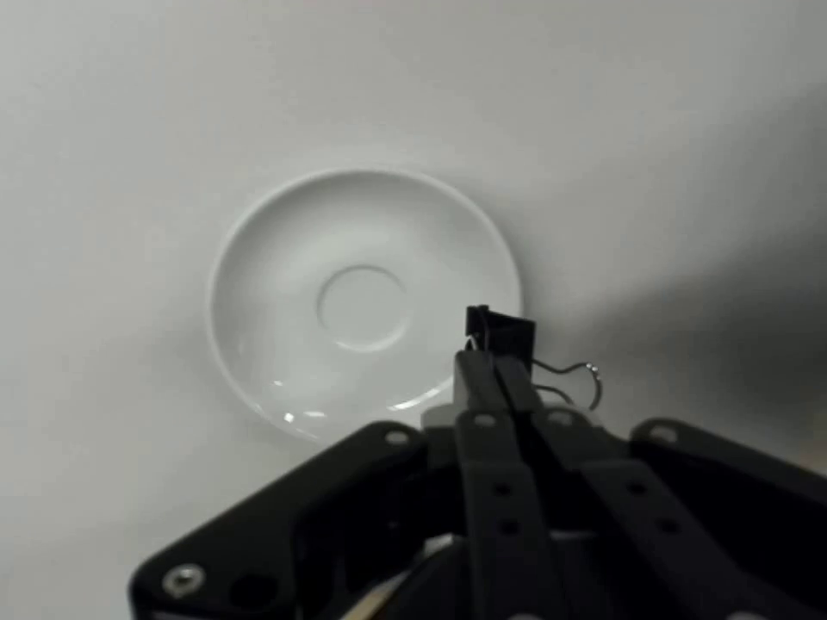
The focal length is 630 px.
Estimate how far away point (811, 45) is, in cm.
21.3
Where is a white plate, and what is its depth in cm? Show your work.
Pixel: (363, 216)
Endpoints: (256, 412), (449, 187)
Span in pixels = √((449 − 256)² + (412 − 187)²) = 296 px
Real span ≈ 11.5 cm
Distance = focal length × real span / span in pixels = 630 × 11.5 / 296 = 24.5 cm
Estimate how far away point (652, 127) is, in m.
0.223
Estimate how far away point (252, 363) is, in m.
0.248
